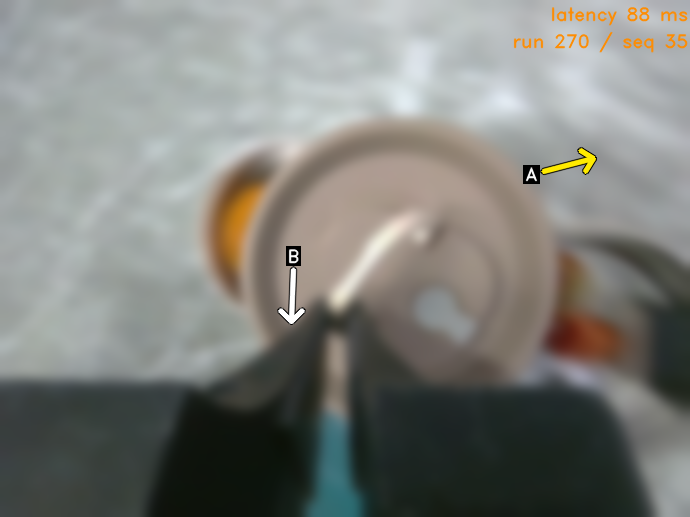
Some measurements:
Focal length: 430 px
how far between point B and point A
8.1 inches
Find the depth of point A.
9.9 inches
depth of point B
6.6 inches
